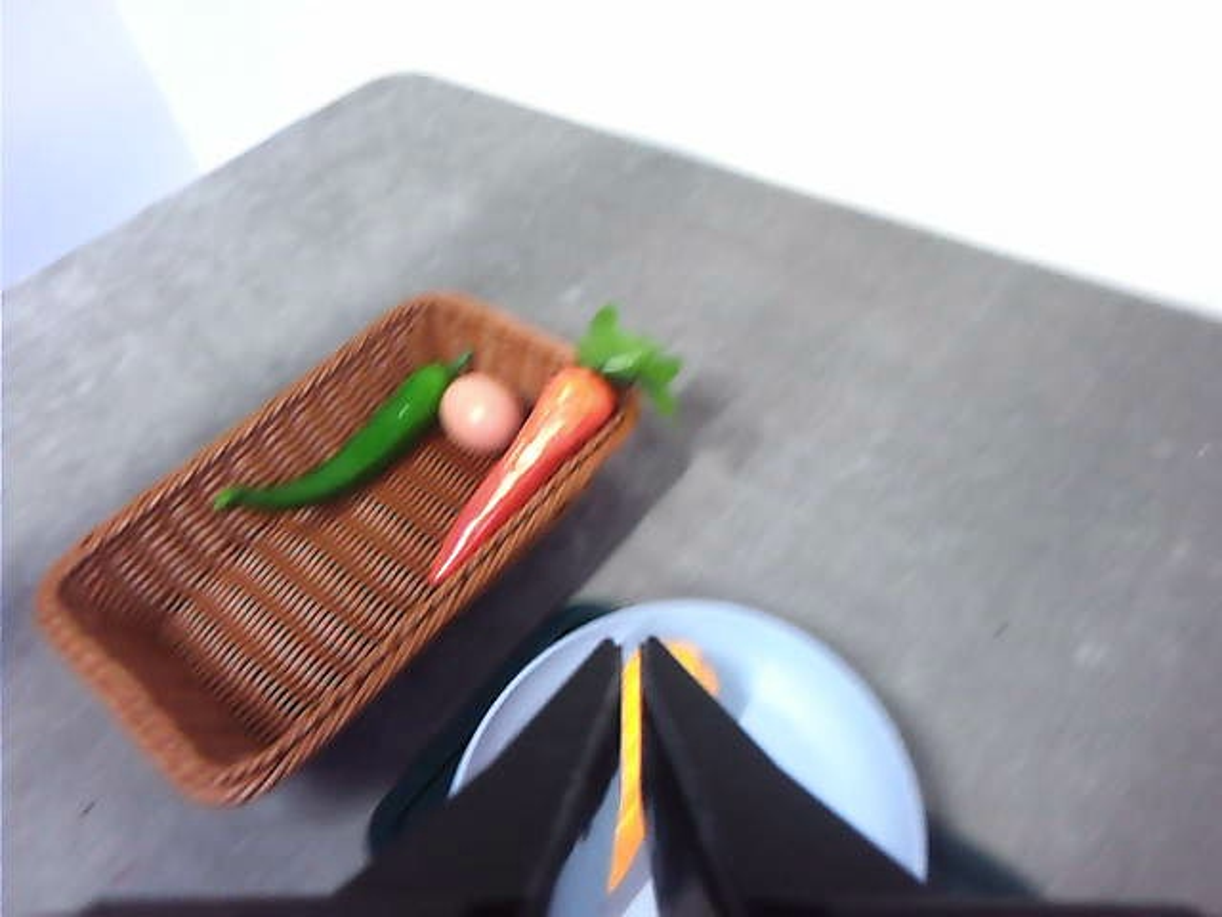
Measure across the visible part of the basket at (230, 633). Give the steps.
Physical span ≈ 29.2 cm
Edge pixels: (119, 717), (546, 334)
Span in the image = √((546 − 119)² + (717 − 334)²) = 574 px
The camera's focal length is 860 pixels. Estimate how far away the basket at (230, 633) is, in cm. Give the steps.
Distance from the camera = focal length × physical span ÷ span in the image = 860 × 29.2 ÷ 574 = 43.7 cm
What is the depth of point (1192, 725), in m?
0.392
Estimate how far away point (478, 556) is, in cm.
42.4
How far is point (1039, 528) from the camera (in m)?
0.470
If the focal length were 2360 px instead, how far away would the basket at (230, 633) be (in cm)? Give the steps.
Distance from the camera = focal length × physical span ÷ span in the image = 2360 × 29.2 ÷ 574 = 120.1 cm
